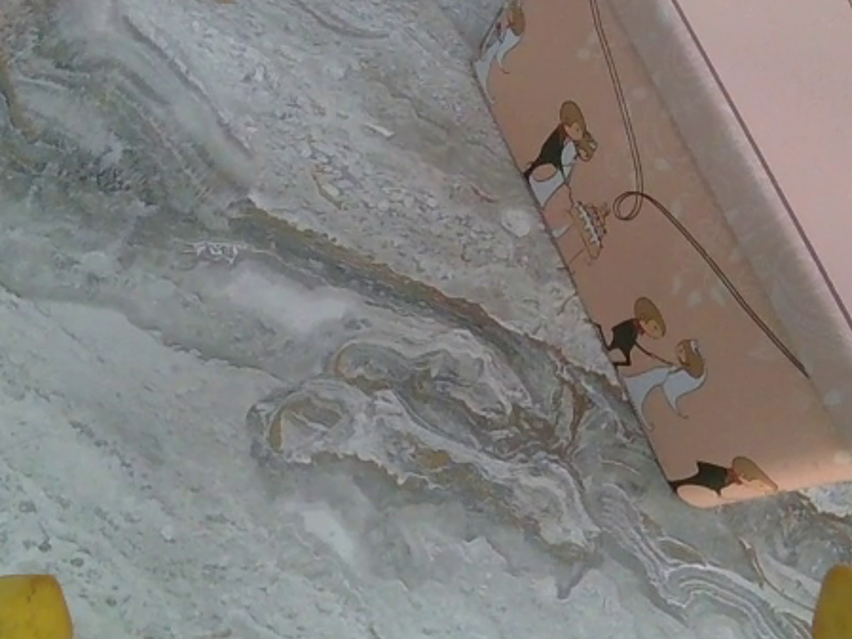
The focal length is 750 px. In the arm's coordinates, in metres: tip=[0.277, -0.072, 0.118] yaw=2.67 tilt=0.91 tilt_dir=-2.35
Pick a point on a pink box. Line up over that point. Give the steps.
Pink box: at (758, 162)
Spot straight below the gripper: (277, 624)
Error right in the image ~ 0.084 m
Error up in the image ~ 0.095 m
Image right, in the arm's axes = (cos(yaw), sin(yaw)) = (cos(2.67), sin(2.67)) = (-0.891, 0.454)
Image up, in the arm's axes = (-sin(yaw), cos(yaw)) = (-0.454, -0.891)
Move = error right * image right + error up * image up = 0.084 * (-0.891, 0.454) + 0.095 * (-0.454, -0.891) = (-0.118, -0.047) m
Target = tip + move = (0.277, -0.072) + (-0.118, -0.047) = (0.159, -0.119) m
Length of the move = sqrt((-0.118)**2 + (-0.047)**2) = 0.127 m
Lined up before the move (within 0.02 m)? 0.127 >= 0.02, so no
